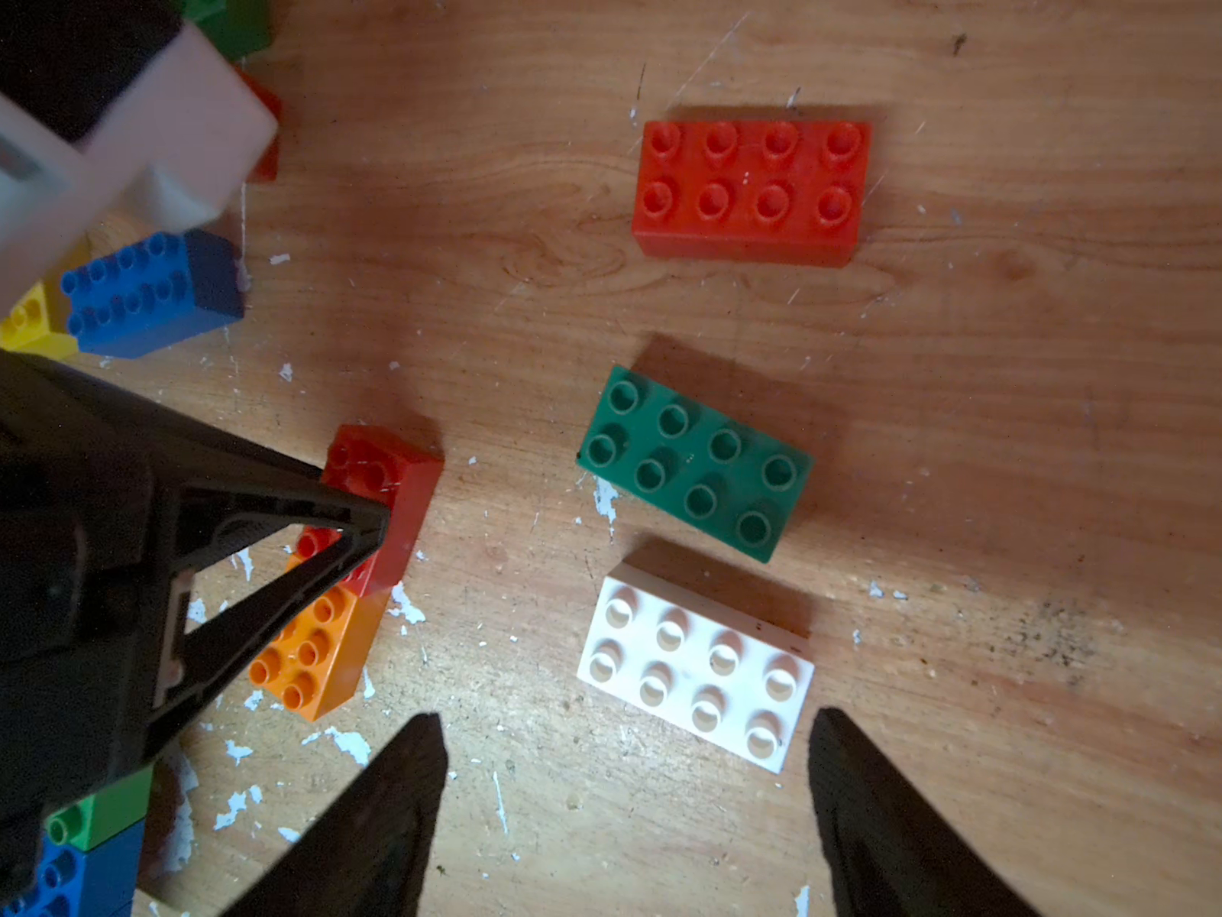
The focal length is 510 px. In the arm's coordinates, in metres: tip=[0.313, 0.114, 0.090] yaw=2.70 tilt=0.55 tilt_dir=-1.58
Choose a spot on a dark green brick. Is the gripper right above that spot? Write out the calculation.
Dark green brick: at (708, 469)
Spot straight below the gripper: (680, 643)
Gap right in the picture ≈ 0.008 m
Gap up in the picture ≈ 0.047 m
Picture right, in the arm's axes = (cos(yaw), sin(yaw)) = (cos(2.70), sin(2.70)) = (-0.904, 0.427)
Picture up, in the arm's axes = (-sin(yaw), cos(yaw)) = (-0.427, -0.904)
Move = gap right × picture right + gap up × picture up = 0.008 × (-0.904, 0.427) + 0.047 × (-0.427, -0.904) = (-0.027, -0.039) m
Goal = tip + move = (0.313, 0.114) + (-0.027, -0.039) = (0.286, 0.075) m
Distance to move = √((-0.027)² + (-0.039)²) = 0.047 m
Lined up (within 0.02 m)? 0.047 ≥ 0.02, so no
